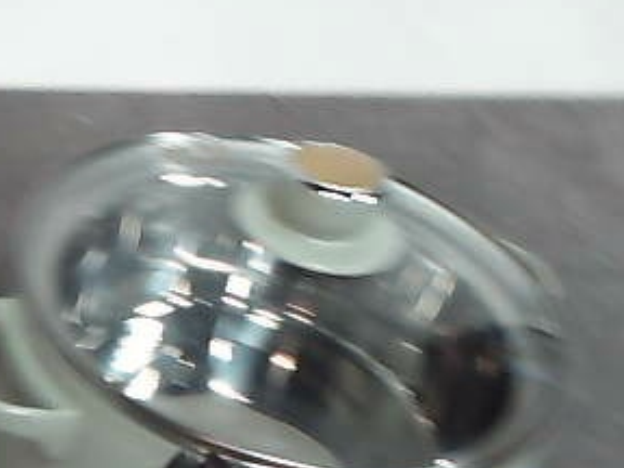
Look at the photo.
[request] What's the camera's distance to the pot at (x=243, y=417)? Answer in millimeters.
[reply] Maybe 524 millimeters.
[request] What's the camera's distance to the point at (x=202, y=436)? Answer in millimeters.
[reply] Maybe 326 millimeters.
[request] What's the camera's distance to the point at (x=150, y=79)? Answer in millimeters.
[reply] Maybe 883 millimeters.
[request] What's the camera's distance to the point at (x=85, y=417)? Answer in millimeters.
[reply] Maybe 340 millimeters.
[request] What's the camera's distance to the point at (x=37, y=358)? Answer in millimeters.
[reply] Maybe 355 millimeters.
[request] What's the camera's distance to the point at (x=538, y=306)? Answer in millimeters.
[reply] Maybe 466 millimeters.
